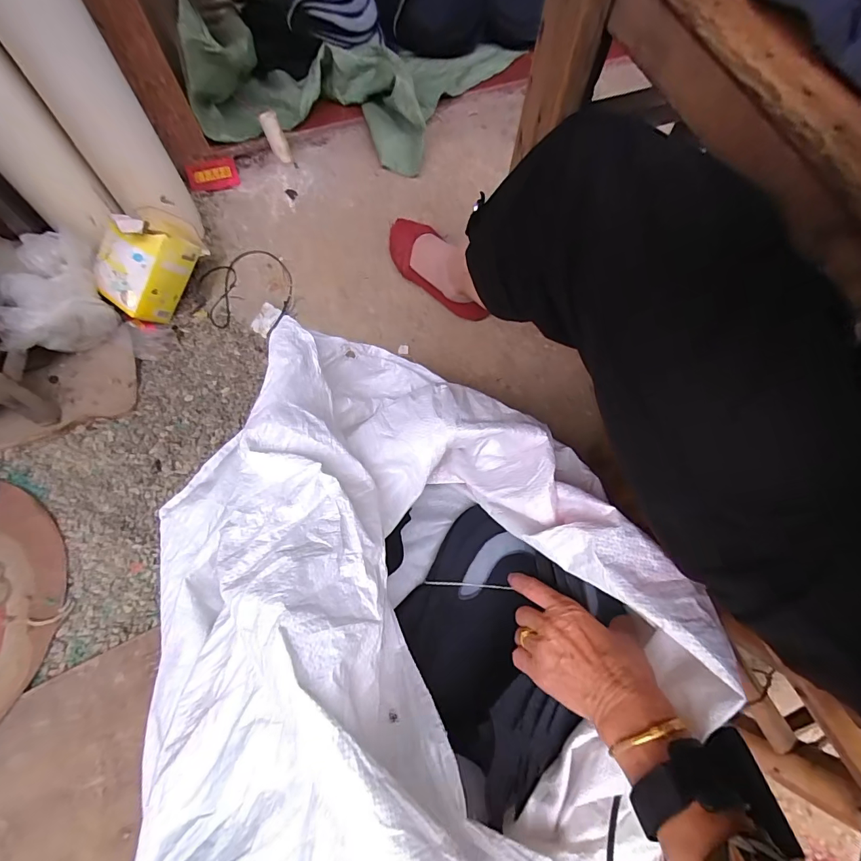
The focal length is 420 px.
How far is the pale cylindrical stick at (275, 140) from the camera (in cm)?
76.9
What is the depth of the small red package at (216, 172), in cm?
77.3
